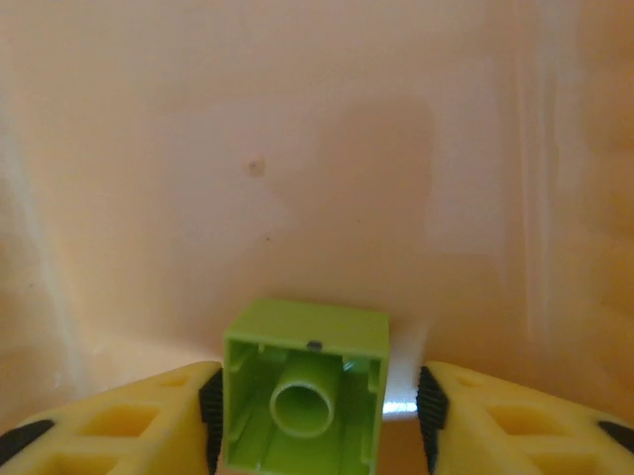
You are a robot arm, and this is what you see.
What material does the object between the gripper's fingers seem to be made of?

Plastic

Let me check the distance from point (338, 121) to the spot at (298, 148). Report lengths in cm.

1.1 centimeters

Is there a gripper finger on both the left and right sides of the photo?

Yes

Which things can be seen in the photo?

A green toy brick, two yellow-and-black gripper fingers, and a pale surface

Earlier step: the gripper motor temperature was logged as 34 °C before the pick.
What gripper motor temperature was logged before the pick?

34 °C

